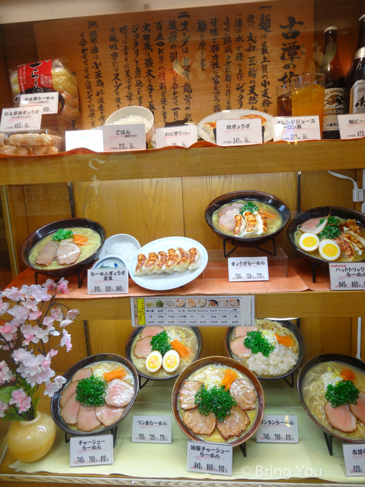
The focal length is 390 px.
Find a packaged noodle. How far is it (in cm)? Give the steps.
Position in the image: (47, 83)
Edges: (13, 71), (78, 97)
Size in the image = √((78 - 13)² + (97 - 71)²) = 70 px
Actual size ≈ 16.3 cm
Depth = focal length · actual size / size in the image = 390 · 16.3 / 70 = 90.8 cm
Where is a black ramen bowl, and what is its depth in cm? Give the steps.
Position in the image: (73, 371)
Edges: (59, 426), (125, 358)
Size in the image = √((125 - 59)² + (426 - 358)²) = 95 px
Actual size ≈ 24.9 cm
Depth = focal length · actual size / size in the image = 390 · 24.9 / 95 = 102.2 cm
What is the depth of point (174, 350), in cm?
105.1
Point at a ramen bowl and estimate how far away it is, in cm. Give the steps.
Position in the image: (226, 364)
Edges: (176, 380), (263, 414)
Size in the image = √((263 - 176)² + (414 - 380)²) = 93 px
Actual size ≈ 23.4 cm
Depth = focal length · actual size / size in the image = 390 · 23.4 / 93 = 98.1 cm
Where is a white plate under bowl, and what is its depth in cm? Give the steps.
Position in the image: (174, 277)
Edges: (132, 278), (205, 250)
Size in the image = √((205 - 132)² + (278 - 250)²) = 78 px
Actual size ≈ 17.5 cm
Depth = focal length · actual size / size in the image = 390 · 17.5 / 78 = 87.5 cm
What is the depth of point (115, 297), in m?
0.84
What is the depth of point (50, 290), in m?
0.86
